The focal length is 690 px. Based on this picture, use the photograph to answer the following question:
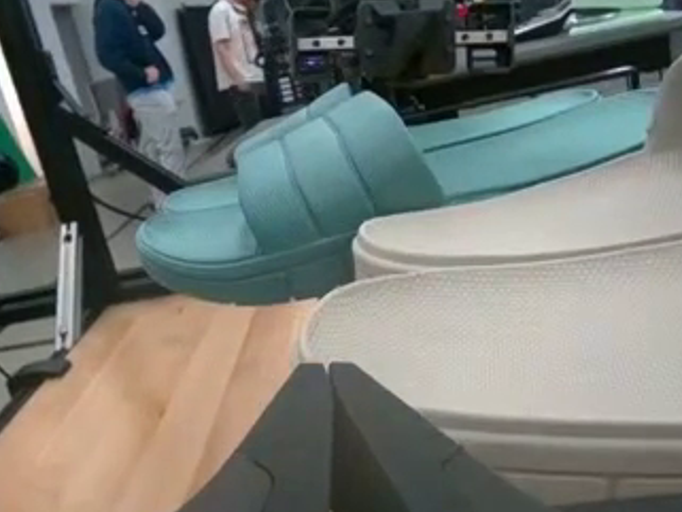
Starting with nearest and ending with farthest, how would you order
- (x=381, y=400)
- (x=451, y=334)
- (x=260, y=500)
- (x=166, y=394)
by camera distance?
1. (x=260, y=500)
2. (x=381, y=400)
3. (x=451, y=334)
4. (x=166, y=394)

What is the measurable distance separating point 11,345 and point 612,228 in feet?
2.414

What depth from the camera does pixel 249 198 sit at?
0.284 m

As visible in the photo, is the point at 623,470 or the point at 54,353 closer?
the point at 623,470

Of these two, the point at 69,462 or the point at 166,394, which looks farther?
the point at 166,394

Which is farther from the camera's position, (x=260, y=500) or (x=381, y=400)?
(x=381, y=400)

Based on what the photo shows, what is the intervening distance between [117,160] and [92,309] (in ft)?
0.598

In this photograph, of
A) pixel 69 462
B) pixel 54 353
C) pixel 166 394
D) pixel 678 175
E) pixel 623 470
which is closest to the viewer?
pixel 623 470

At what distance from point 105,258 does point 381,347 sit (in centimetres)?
67.6

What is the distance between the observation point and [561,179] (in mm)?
281

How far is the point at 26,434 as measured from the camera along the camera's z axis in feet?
1.759

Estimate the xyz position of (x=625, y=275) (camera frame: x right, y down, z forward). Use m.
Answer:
(0.074, 0.005, 0.189)

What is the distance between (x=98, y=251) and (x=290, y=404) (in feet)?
2.475

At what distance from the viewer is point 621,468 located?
0.500 ft

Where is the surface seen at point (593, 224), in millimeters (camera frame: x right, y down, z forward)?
(78, -10, 224)

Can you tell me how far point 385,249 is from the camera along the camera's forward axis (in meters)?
0.227

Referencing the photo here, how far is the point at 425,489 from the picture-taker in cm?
6.7

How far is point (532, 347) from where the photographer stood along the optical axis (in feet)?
0.575

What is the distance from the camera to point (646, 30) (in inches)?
38.33

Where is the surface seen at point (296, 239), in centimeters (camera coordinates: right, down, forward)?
(-1.9, -0.7, 27.5)

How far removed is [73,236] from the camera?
0.760 meters

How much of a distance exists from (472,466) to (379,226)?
0.183 metres

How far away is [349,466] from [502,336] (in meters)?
0.103
